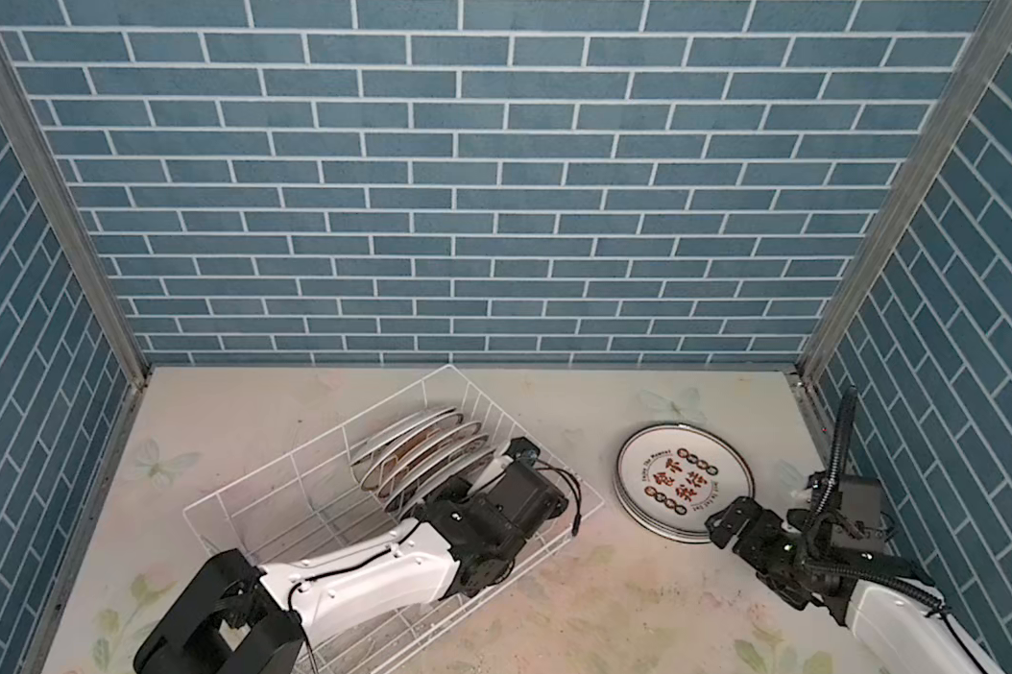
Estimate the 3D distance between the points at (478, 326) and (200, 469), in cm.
50.8
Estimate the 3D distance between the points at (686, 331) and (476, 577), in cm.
75.6
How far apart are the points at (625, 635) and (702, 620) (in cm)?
10.8
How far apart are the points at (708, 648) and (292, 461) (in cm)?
60.6
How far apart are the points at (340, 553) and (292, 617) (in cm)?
8.0
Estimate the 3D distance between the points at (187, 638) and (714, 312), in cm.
99.8
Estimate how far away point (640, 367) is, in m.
1.286
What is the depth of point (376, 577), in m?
0.563
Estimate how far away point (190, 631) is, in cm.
49.3
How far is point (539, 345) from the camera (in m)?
1.247
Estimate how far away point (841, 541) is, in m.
0.686
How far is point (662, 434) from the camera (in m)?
1.087
